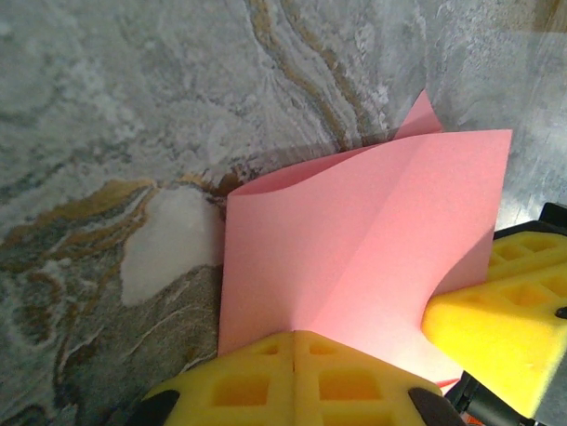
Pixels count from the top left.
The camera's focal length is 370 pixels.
Operator: Depth to the spot at <308, 291>, please. [inches] Leave out the unit.
Robot: 3.4
Operator: how far the spot at <288, 177> from the paper plane seen at <364, 242>
[inches] Leave out the unit.
Robot: 1.4
Operator: Is the spot at <492, 6> further away from the camera than the spot at <283, 297>? (Y/N)
Robot: Y
Operator: What's the camera depth reading for the paper plane seen at <364, 242>, in inches? Leave out the unit.
Robot: 3.8
Operator: What depth would a depth sensor at the camera report for the spot at <288, 177>, in inches? Leave out the unit.
Robot: 2.7
